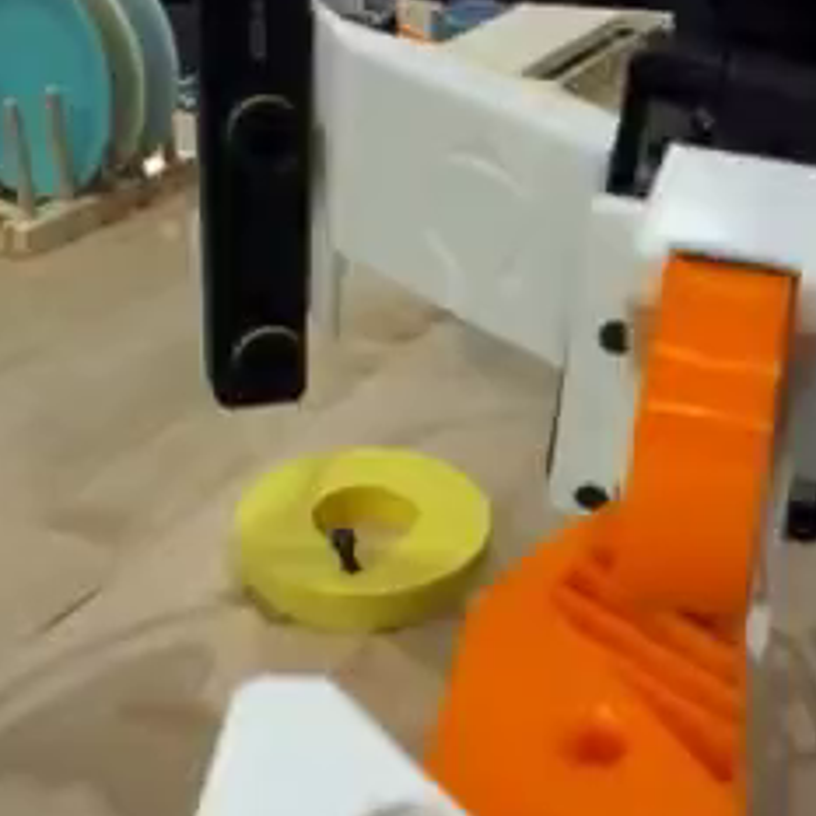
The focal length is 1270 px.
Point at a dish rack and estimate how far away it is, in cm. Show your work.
Position in the image: (43, 211)
Edge pixels: (16, 254), (56, 91)
Size in pixels = √((56 − 16)² + (254 − 91)²) = 168 px
Physical size ≈ 8.2 cm
Depth = focal length × physical size ÷ size in pixels = 1270 × 8.2 ÷ 168 = 62.0 cm
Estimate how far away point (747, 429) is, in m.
0.175
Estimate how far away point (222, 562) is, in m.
0.448
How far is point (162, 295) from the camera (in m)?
0.607
